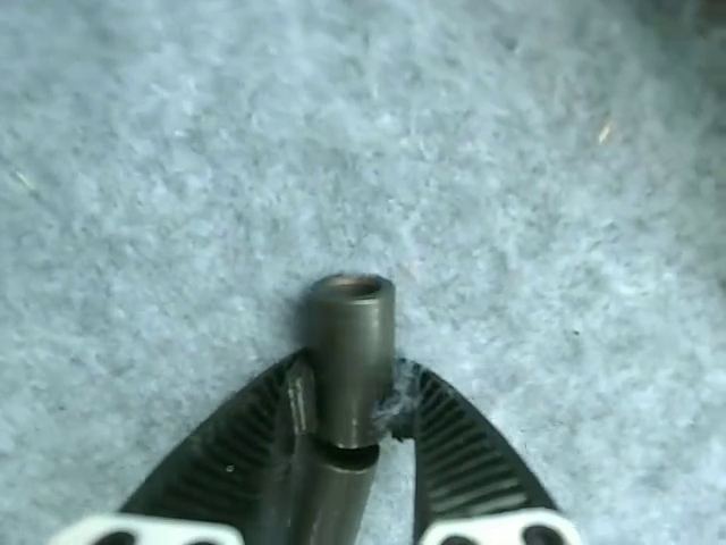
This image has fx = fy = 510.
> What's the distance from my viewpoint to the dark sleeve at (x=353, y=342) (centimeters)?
10.3
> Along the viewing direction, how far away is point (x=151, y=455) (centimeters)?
12.8
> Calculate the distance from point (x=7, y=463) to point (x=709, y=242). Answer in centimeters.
17.6
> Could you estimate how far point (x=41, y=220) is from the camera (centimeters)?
10.9
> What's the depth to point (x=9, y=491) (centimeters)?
13.2
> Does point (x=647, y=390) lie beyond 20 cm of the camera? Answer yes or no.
No
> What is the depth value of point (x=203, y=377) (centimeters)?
12.1
